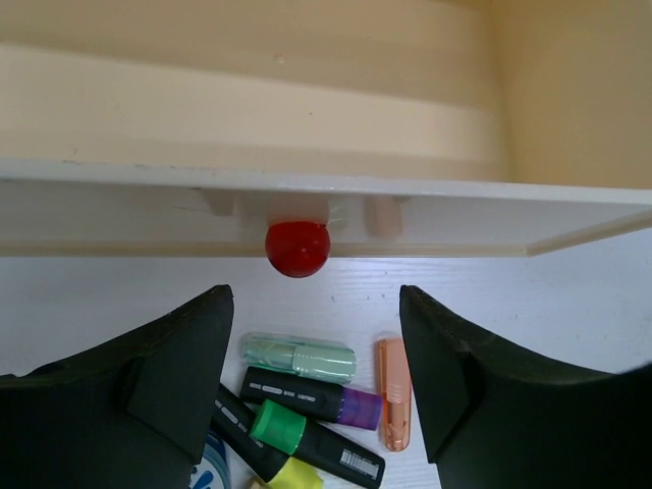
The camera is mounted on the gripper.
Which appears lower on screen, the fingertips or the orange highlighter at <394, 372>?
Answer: the orange highlighter at <394, 372>
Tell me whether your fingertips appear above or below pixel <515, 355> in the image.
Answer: above
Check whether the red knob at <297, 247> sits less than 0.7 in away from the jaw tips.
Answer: no
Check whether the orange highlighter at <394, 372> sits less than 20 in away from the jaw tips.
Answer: yes
